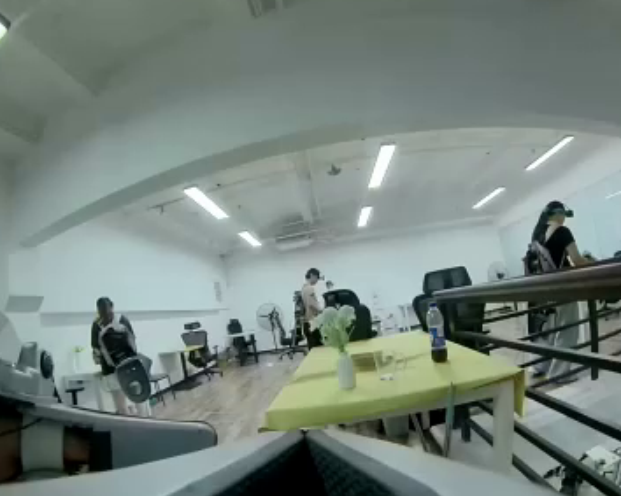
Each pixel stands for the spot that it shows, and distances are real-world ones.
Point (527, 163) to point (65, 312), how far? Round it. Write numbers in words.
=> Seven hundred eighty-six centimetres
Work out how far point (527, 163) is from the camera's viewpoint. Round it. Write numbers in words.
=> Four hundred forty-eight centimetres
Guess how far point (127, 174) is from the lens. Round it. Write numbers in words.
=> One hundred seventy-nine centimetres
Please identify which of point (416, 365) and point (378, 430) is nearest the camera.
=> Point (416, 365)
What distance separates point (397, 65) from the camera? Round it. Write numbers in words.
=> One hundred seventy-two centimetres
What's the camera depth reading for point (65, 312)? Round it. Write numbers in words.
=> Two hundred thirty-seven centimetres
